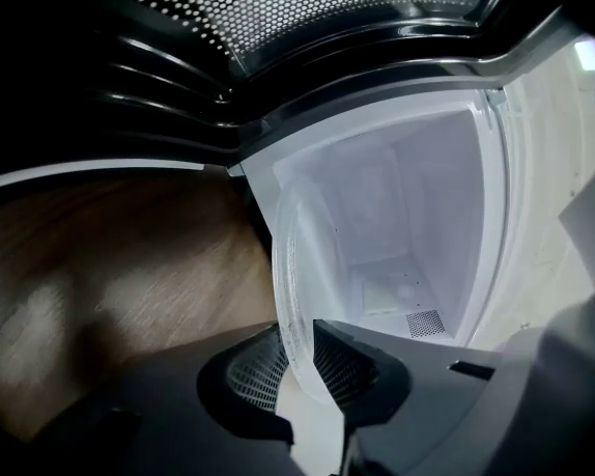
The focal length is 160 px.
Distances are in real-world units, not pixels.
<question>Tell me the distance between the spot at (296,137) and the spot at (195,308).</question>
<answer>6 in</answer>
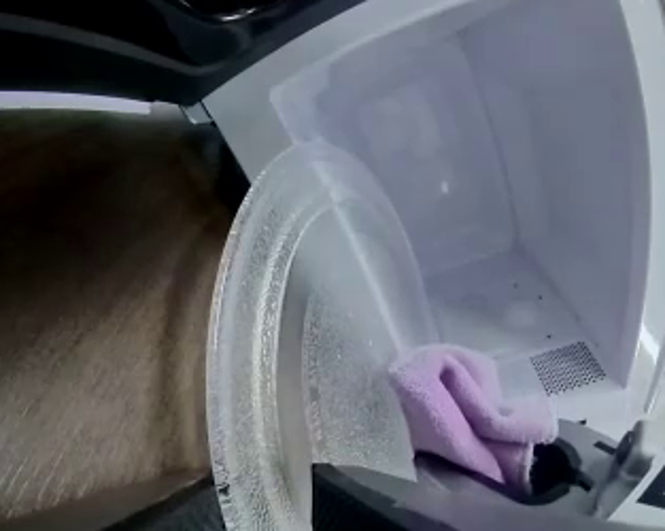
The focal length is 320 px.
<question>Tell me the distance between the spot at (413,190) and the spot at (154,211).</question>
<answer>15 in</answer>
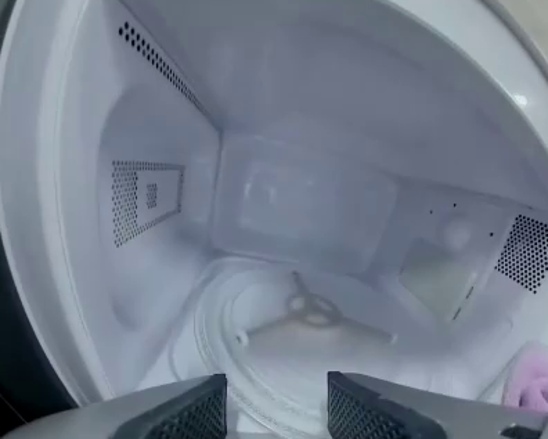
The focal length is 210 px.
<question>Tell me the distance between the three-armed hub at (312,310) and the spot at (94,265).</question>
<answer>8 in</answer>
